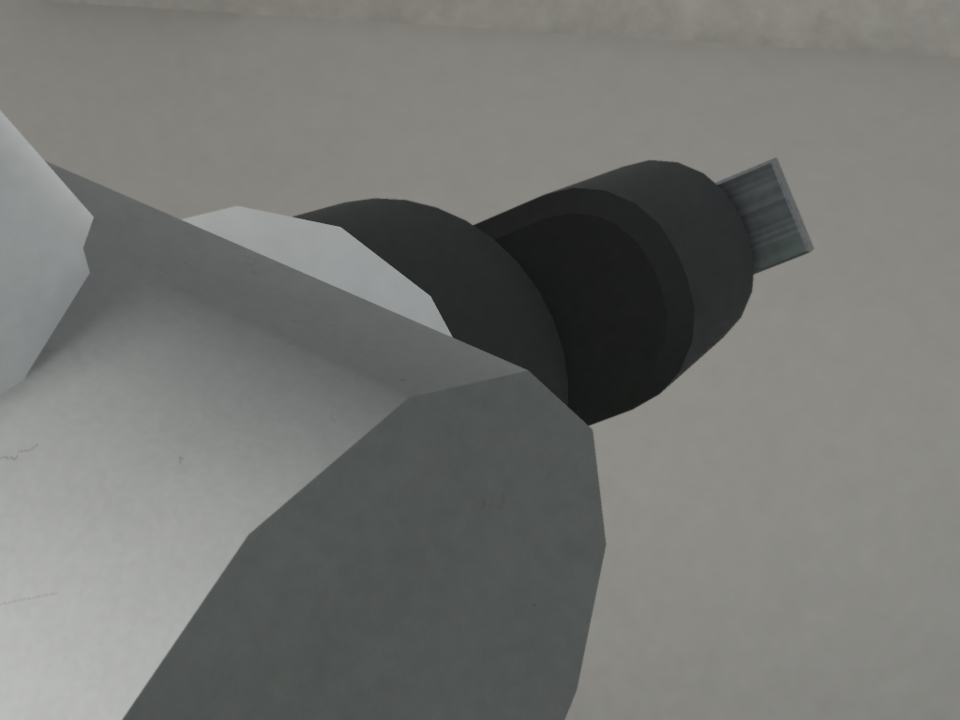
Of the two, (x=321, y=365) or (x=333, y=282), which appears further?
(x=333, y=282)

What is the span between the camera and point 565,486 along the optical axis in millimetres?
196

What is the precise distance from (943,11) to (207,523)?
3121 millimetres

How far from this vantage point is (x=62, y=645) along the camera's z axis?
14.4 centimetres

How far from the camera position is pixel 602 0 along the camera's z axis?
10.332 ft

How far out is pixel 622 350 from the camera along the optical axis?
12.01 inches

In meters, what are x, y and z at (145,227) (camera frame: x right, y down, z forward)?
(-0.036, -0.014, 0.191)

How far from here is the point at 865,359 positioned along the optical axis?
2446mm

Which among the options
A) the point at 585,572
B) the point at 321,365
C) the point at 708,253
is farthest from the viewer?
the point at 708,253

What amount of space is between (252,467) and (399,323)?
1.34 inches

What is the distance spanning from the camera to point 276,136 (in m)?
2.90

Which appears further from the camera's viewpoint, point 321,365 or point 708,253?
point 708,253

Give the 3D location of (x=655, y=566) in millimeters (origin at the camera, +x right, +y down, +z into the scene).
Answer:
(207, 244, 2119)

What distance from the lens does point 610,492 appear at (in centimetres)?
222.2

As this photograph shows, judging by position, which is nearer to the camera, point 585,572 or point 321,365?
point 321,365

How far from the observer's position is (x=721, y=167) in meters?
2.84

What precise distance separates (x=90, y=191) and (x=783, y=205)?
186 mm

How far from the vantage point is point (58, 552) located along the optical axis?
0.488 feet

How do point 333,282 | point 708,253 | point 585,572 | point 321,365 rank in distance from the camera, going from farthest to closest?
point 708,253
point 333,282
point 585,572
point 321,365

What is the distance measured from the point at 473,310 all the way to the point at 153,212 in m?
0.09

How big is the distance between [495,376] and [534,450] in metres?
0.02

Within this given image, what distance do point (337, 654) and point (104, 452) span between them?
3.0 cm

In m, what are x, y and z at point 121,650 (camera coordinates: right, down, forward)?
(-0.028, 0.023, 0.143)
